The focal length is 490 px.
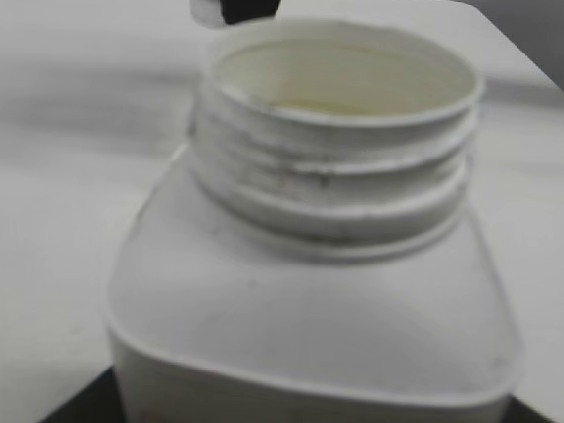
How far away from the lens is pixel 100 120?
27.9 centimetres

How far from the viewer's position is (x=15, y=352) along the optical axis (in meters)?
0.156

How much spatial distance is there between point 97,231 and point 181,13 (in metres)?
0.289

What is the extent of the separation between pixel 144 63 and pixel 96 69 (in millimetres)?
34

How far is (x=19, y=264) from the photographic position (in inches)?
7.34

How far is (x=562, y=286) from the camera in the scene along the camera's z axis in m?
0.203

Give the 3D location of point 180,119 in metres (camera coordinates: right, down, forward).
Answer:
(-0.061, -0.055, 0.291)

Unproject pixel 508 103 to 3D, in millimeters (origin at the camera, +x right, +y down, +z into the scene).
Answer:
(156, -75, 339)

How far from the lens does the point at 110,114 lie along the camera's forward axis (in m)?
0.285

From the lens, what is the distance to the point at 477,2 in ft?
1.856

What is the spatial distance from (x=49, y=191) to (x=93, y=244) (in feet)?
0.146

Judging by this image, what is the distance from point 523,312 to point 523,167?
115mm

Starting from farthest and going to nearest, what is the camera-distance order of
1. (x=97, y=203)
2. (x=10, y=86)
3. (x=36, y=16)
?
(x=36, y=16)
(x=10, y=86)
(x=97, y=203)

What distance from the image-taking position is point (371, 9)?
495 mm

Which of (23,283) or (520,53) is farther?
(520,53)

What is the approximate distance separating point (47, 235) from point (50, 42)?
22.0 centimetres

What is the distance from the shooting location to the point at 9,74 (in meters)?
0.312

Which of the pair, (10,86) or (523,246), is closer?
(523,246)

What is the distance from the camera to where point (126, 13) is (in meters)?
0.418

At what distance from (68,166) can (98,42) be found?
0.548ft

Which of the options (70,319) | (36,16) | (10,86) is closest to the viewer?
(70,319)

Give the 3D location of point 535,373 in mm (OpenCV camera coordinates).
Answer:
(85, 54, 166)

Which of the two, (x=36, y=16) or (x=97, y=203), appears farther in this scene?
(x=36, y=16)
